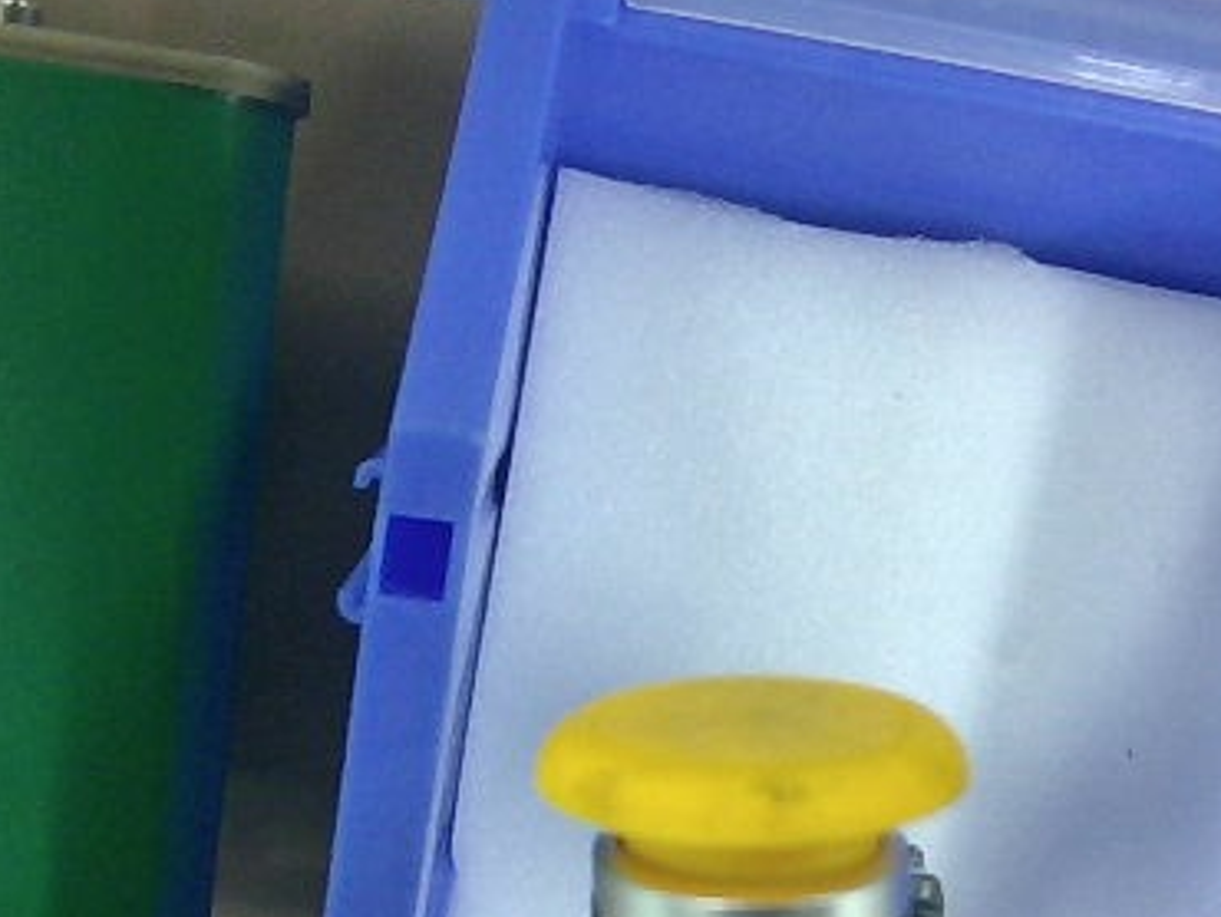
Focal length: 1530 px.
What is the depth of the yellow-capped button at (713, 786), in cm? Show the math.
Actual size ≈ 4.4 cm
Opposite edges: (539, 786), (965, 786)
Size in the image = 965 − 539 = 426 px
Depth = focal length × actual size ÷ size in the image = 1530 × 4.4 ÷ 426 = 15.8 cm
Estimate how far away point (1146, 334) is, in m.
0.296
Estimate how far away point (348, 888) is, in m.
0.195
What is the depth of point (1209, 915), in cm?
32.0
